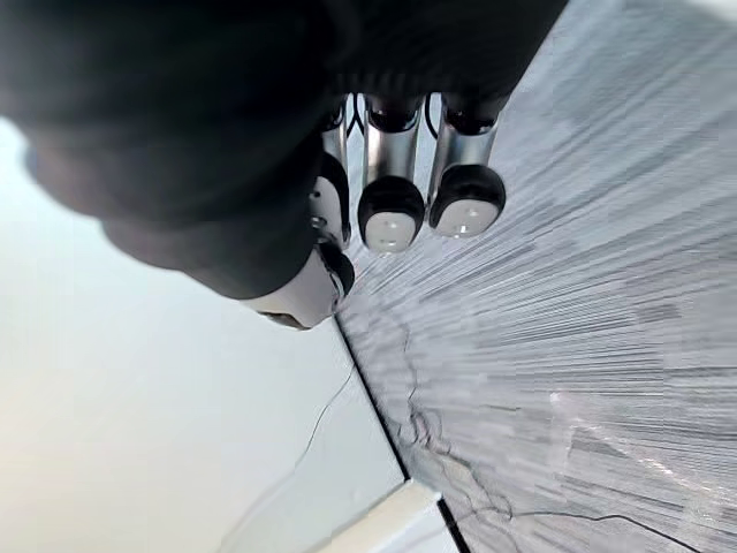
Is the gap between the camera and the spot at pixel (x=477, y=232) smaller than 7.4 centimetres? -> No
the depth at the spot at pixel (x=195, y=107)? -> Around 4.9 centimetres.
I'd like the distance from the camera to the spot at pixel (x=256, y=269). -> Depth: 8.2 centimetres.
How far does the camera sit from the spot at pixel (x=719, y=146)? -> About 15.7 centimetres from the camera.
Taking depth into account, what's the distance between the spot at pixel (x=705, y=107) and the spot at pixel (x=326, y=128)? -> Just about 18.1 centimetres.
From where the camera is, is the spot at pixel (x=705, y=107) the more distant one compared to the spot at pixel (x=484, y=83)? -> Yes
